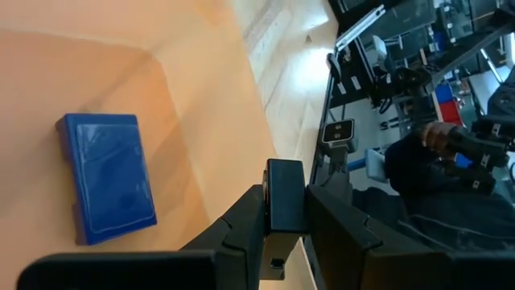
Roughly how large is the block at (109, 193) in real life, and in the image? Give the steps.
True size ≈ 5.9 cm
Opposite edges: (95, 114), (117, 236)
Size in pixels = √((117 - 95)² + (236 - 114)²) = 124 px
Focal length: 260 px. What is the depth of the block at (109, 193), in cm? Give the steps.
Depth = focal length · true size / size in pixels = 260 · 5.9 / 124 = 12.4 cm
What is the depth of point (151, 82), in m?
0.179
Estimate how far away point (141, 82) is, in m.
0.172
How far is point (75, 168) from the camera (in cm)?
11.5
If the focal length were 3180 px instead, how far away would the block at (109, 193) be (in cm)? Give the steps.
Depth = focal length · true size / size in pixels = 3180 · 5.9 / 124 = 151.3 cm
